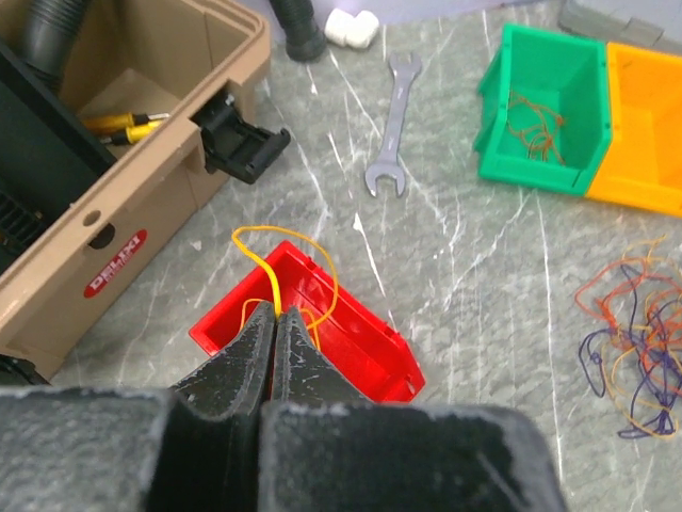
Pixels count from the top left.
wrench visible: YES
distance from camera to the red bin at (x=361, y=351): 46.0 cm
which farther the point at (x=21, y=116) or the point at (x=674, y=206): the point at (x=674, y=206)
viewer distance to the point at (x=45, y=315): 33.4 cm
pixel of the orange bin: (x=669, y=180)
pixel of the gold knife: not found
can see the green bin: YES
